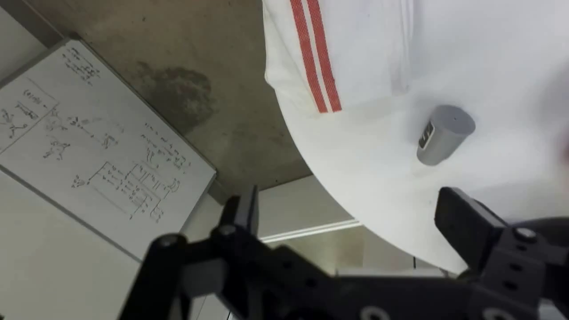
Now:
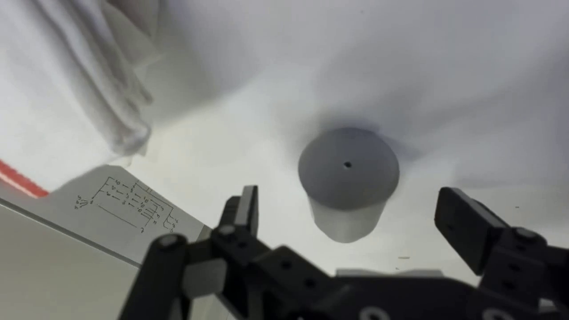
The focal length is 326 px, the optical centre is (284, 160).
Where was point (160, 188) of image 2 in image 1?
[304, 136]
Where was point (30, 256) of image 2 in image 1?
[23, 228]
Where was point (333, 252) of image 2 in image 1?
[395, 188]
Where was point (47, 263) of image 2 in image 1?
[38, 236]
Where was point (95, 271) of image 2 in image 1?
[82, 250]
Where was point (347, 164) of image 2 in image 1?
[455, 117]
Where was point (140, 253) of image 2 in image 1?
[126, 238]
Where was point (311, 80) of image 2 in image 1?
[446, 79]
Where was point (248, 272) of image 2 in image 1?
on the gripper
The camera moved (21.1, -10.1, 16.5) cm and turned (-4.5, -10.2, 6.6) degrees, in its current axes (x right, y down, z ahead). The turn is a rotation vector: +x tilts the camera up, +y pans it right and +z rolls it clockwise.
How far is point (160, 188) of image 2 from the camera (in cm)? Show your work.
In image 1: (304, 136)
Lens distortion: small
Corrected for the turn = (304, 136) rotated by (4.5, 10.2, -6.6) degrees = (359, 103)
Parallax in x = 359 − 160 = 199 px
Pixels from centre = 359 − 284 = 75 px
Depth = (focal length × move right − pixels from centre × move ahead) / parallax = (326 × 21.1 − 75 × 16.5) / 199 = (6878.6 − 1237.5) / 199 = 5641.1 / 199 = 28.3 cm
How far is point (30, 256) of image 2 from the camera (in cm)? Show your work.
In image 1: (23, 228)
Lens distortion: small
Corrected for the turn = (23, 228) rotated by (4.5, 10.2, -6.6) degrees = (117, 218)
Parallax in x = 117 − 30 = 87 px
Pixels from centre = 117 − 284 = -167 px
Depth = (focal length × move right − pixels from centre × move ahead) / parallax = (326 × 21.1 − (-167) × 16.5) / 87 = (6878.6 − (-2755.5)) / 87 = 9634.1 / 87 = 110.7 cm
